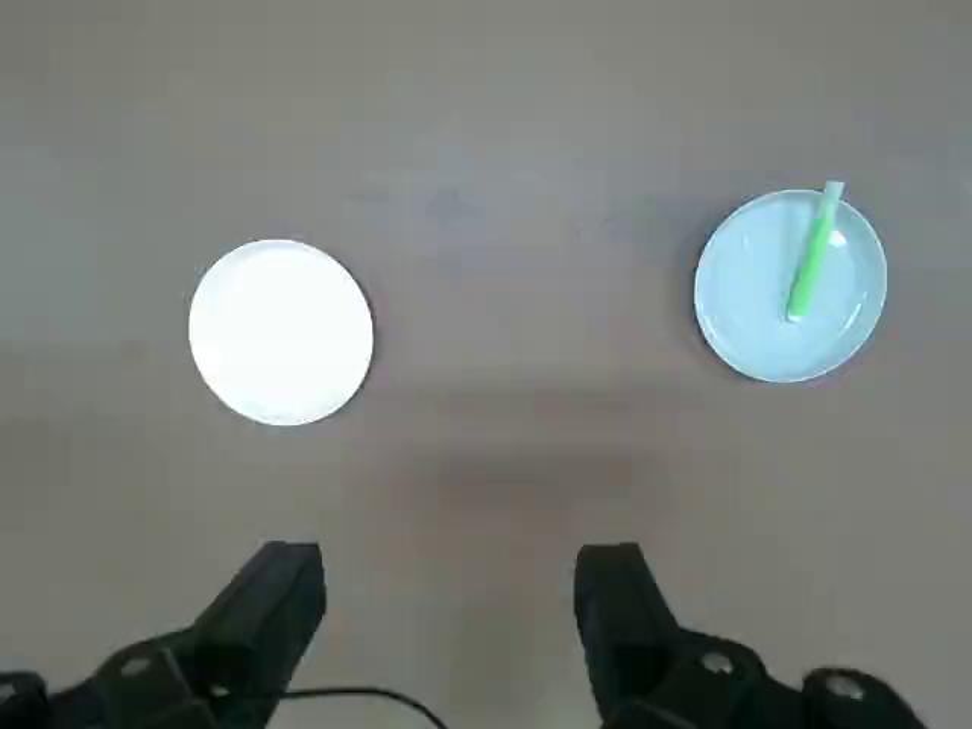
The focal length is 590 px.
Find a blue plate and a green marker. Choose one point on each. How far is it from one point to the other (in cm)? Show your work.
Blue plate: pixel (751, 257), depth ≈ 57.1 cm
Green marker: pixel (801, 292), depth ≈ 57.0 cm
Offset in the image plane ≈ 5.9 cm
Depth offset = 57.1 − 57.0 = 0.1 cm
Straight-line distance = √(offset in the image plane² + depth offset²) = √(5.9² + 0.1²) = 5.9 cm
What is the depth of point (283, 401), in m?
0.593
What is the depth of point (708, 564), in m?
0.621
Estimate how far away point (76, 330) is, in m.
0.598
